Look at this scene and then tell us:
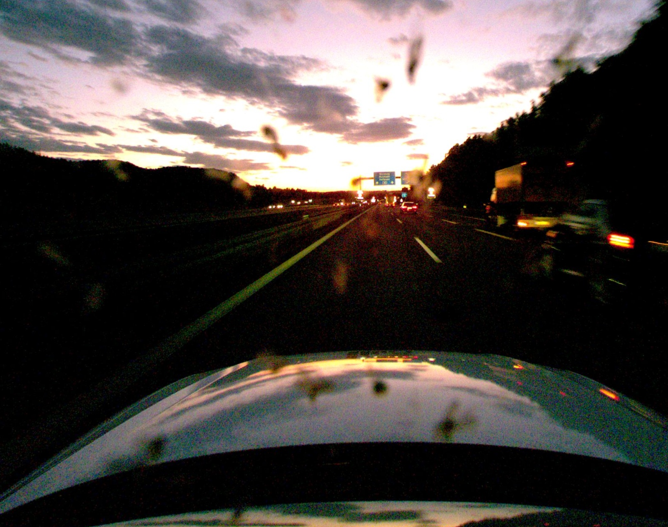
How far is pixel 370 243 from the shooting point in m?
14.5

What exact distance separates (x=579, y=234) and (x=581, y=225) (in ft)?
0.69

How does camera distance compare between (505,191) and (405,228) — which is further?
(405,228)

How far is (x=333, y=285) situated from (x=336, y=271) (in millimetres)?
1555

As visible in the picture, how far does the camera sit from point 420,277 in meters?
7.94

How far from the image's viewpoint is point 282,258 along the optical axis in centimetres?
1131

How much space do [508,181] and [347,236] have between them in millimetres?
7440

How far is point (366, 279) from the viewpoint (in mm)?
7887

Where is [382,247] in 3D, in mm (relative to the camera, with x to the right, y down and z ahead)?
(1541, -481, 13021)

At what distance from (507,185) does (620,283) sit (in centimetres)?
1303

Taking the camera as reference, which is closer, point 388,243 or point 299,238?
point 388,243

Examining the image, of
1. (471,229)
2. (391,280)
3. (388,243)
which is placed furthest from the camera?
(471,229)

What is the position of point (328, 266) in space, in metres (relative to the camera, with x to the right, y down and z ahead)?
(-0.12, 0.08, 9.49)

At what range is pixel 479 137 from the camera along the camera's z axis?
233ft

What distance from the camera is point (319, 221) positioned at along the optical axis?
78.2ft

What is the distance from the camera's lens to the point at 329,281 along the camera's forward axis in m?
7.81

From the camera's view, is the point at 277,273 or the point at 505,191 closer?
the point at 277,273

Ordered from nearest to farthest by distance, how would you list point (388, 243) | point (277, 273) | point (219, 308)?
point (219, 308) < point (277, 273) < point (388, 243)

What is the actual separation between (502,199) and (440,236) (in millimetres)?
4066

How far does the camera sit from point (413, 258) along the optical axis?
10486mm

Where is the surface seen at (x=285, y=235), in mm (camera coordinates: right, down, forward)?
(-1880, -1059, 15954)

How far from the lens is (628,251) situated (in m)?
4.79

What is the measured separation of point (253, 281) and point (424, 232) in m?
12.0
